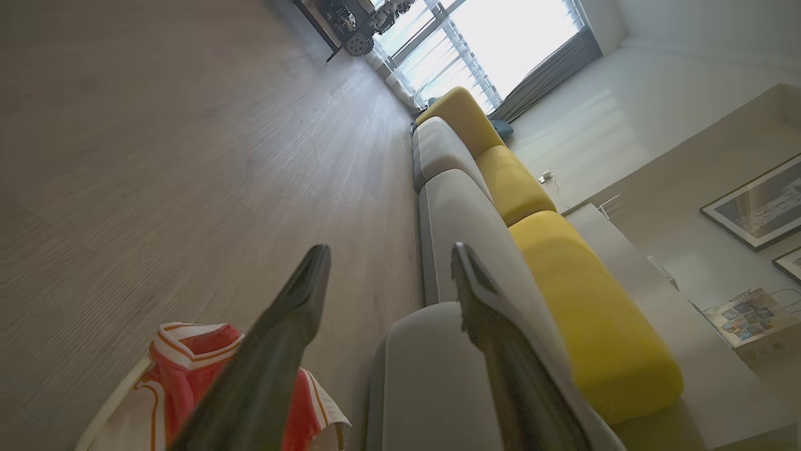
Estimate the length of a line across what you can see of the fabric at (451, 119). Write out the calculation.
Real span ≈ 63.0 cm
Opposite edges: (438, 100), (477, 155)
Span in pixels = √((477 - 438)² + (155 - 100)²) = 67 px
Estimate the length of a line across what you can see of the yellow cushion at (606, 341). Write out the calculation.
Real span ≈ 109.4 cm
Opposite edges: (528, 216), (650, 412)
Span in pixels = √((650 - 528)² + (412 - 216)²) = 231 px
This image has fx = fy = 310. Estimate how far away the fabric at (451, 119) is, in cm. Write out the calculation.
Depth = focal length · real span / span in pixels = 310 · 63.0 / 67 = 291.5 cm
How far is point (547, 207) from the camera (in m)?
1.985
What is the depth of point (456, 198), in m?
1.483
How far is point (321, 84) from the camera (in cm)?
170.4
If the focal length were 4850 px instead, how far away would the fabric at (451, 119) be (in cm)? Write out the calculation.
Depth = focal length · real span / span in pixels = 4850 · 63.0 / 67 = 4560.4 cm
